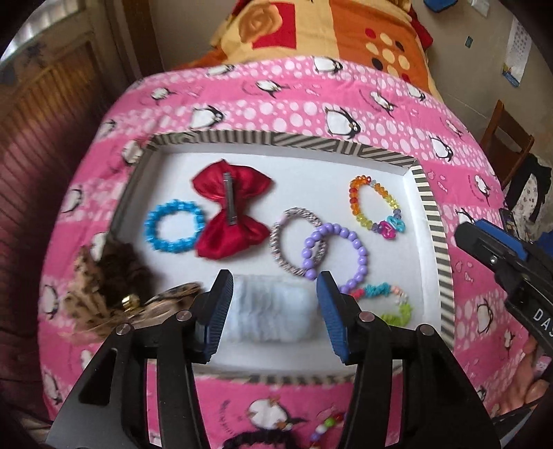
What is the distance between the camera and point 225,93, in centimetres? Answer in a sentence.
The estimated depth of point 225,93 from the camera is 25.9 centimetres.
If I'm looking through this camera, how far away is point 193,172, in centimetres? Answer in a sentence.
From the viewpoint of this photo, point 193,172 is 20.8 centimetres away.
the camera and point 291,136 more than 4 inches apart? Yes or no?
Yes.
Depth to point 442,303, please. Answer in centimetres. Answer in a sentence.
The distance from the camera to point 442,303 is 14.0 centimetres.
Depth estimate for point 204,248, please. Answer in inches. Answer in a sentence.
The distance between the lens and point 204,248 is 6.5 inches.
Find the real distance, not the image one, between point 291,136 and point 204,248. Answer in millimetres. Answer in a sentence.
Going straight from point 291,136 to point 204,248 covers 133 millimetres.
